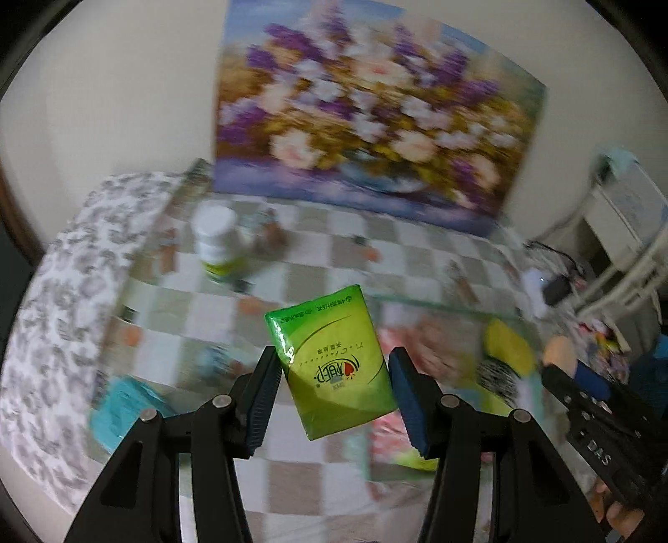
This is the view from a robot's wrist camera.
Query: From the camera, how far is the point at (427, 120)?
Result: The camera is 340 millimetres from the point at (427, 120).
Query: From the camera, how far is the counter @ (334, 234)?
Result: The camera is 412 millimetres from the counter @ (334, 234).
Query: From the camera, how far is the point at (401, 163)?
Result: The camera is 398 millimetres from the point at (401, 163).
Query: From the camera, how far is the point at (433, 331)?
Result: The camera is 311 millimetres from the point at (433, 331).
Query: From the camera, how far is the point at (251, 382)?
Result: The camera is 88 millimetres from the point at (251, 382).
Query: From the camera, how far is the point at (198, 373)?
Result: The camera is 259 millimetres from the point at (198, 373).
